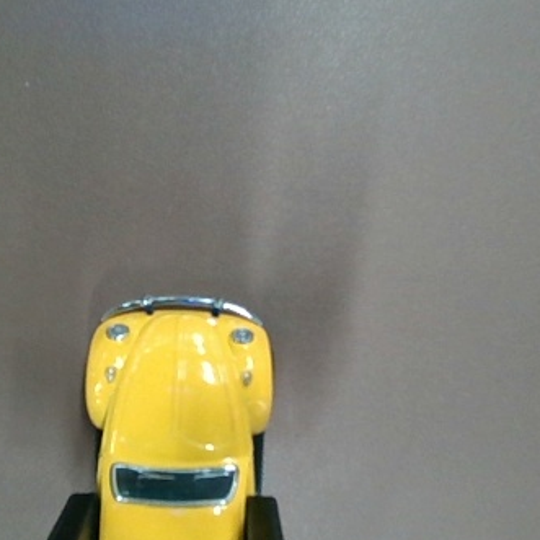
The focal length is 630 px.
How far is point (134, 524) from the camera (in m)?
0.140
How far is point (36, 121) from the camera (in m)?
0.160
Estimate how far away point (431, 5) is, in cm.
16.2
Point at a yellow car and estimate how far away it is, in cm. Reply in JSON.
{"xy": [178, 366], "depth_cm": 14.4}
